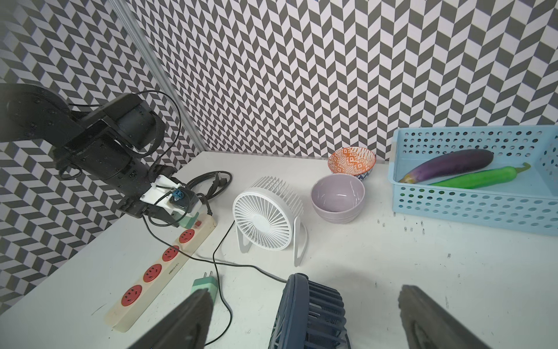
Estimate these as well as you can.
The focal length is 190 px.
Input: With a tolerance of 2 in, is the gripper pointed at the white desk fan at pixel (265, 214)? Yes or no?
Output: No
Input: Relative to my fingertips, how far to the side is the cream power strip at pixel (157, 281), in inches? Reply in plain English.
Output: The TCP must translate sideways to align with the cream power strip at pixel (157, 281), by 10.8 in to the left.
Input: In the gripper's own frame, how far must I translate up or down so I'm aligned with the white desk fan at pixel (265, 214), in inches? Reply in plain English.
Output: In the end effector's frame, the vertical correction needed to align with the white desk fan at pixel (265, 214) is 4.5 in down.
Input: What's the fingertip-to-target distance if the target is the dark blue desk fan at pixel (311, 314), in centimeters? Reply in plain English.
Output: Straight-line range from the fingertips to the dark blue desk fan at pixel (311, 314): 12.9 cm.
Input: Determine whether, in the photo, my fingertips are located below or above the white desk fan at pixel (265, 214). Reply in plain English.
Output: The fingertips appear below the white desk fan at pixel (265, 214) in the photo.
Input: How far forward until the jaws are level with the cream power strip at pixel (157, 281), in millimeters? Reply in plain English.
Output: Looking down the gripper's axis, the fingertips are behind the cream power strip at pixel (157, 281) by 203 mm.
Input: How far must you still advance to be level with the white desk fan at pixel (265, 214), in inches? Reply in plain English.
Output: In the pointing direction, the distance still to close between the jaws and the white desk fan at pixel (265, 214) is 8.6 in.
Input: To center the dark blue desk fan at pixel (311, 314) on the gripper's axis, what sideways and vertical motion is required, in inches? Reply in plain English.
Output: The alignment correction needed for the dark blue desk fan at pixel (311, 314) in the gripper's frame is 0.7 in to the right and 4.5 in down.
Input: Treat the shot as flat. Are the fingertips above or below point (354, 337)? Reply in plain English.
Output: In the shot, the fingertips are above point (354, 337).
